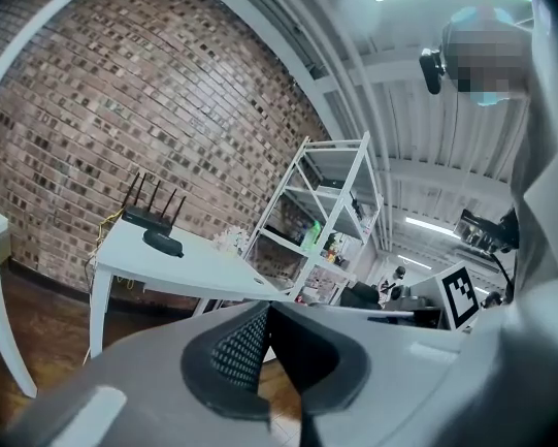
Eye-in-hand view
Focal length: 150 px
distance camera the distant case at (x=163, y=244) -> Depth: 48.2 centimeters.
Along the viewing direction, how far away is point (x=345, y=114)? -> The depth is 155.1 centimeters.
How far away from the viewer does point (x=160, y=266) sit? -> That's 40.5 centimeters.
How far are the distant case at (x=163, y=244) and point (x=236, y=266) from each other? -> Around 44.6 centimeters, point to point.
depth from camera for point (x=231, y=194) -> Maybe 108.8 centimeters.
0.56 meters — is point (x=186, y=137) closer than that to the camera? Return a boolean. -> False
